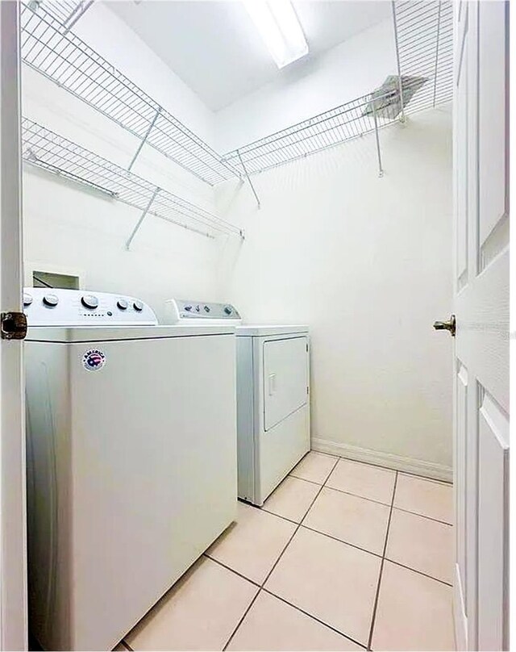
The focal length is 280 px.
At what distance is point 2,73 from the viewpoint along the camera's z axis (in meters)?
0.51

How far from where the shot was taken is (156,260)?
193cm

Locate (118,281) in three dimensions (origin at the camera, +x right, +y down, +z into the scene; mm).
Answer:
(-827, -265, 1678)

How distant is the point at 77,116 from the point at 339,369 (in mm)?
2113

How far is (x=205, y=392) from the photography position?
111cm

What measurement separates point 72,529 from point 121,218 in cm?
158

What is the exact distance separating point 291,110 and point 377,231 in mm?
1178

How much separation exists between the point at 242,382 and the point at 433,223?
1.44m

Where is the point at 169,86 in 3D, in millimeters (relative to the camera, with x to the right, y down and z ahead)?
(-646, -1749, 2076)

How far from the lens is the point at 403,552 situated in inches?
44.9

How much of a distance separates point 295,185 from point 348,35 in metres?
0.99

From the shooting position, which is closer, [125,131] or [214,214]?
[125,131]

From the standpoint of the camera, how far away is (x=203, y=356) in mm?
1103

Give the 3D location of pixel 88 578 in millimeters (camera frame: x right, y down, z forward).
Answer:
(-435, 646, 727)

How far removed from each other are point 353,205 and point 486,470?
180 cm

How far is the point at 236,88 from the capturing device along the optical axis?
89.4 inches

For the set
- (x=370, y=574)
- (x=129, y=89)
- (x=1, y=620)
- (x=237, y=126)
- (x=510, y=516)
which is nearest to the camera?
(x=510, y=516)

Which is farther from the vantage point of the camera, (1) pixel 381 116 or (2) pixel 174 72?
(2) pixel 174 72

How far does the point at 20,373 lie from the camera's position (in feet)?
1.75

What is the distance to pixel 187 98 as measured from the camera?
7.30ft

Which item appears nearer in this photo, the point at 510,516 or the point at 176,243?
the point at 510,516

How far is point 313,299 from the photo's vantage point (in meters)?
2.05

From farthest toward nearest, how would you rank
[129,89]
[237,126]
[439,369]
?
[237,126] > [439,369] > [129,89]
